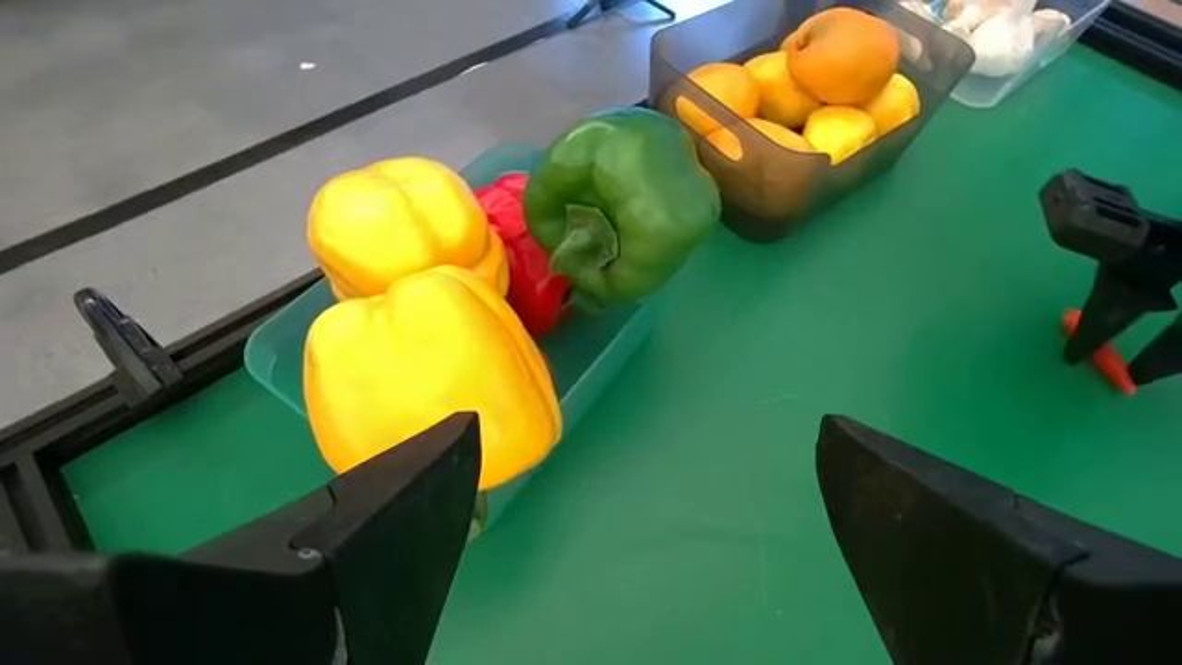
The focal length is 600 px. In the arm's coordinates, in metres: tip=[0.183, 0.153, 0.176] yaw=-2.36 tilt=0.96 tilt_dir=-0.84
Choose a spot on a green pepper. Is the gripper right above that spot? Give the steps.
Green pepper: pixel (619, 204)
Where the gripper would land: (591, 623)
Error right in the image ≈ 0.003 m
Error up in the image ≈ 0.128 m
Image right, in the arm's axes = (cos(yaw), sin(yaw)) = (cos(-2.36), sin(-2.36)) = (-0.710, -0.704)
Image up, in the arm's axes = (-sin(yaw), cos(yaw)) = (0.704, -0.710)
Move = error right × image right + error up × image up = 0.003 × (-0.710, -0.704) + 0.128 × (0.704, -0.710) = (0.088, -0.093) m
New position = tip + move = (0.183, 0.153) + (0.088, -0.093) = (0.271, 0.060) m
Distance to move = √(0.088² + (-0.093)²) = 0.128 m
Lined up (within 0.02 m)? 0.128 ≥ 0.02, so no
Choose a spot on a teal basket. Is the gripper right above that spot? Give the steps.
Teal basket: pixel (277, 342)
Where the gripper would land: (591, 623)
Error right in the image ≈ -0.138 m
Error up in the image ≈ 0.098 m
Image right, in the arm's axes = (cos(yaw), sin(yaw)) = (cos(-2.36), sin(-2.36)) = (-0.710, -0.704)
Image up, in the arm's axes = (-sin(yaw), cos(yaw)) = (0.704, -0.710)
Move = error right × image right + error up × image up = -0.138 × (-0.710, -0.704) + 0.098 × (0.704, -0.710) = (0.167, 0.028) m
New position = tip + move = (0.183, 0.153) + (0.167, 0.028) = (0.350, 0.181) m
Distance to move = √(0.167² + 0.028²) = 0.169 m
Lined up (within 0.02 m)? 0.169 ≥ 0.02, so no
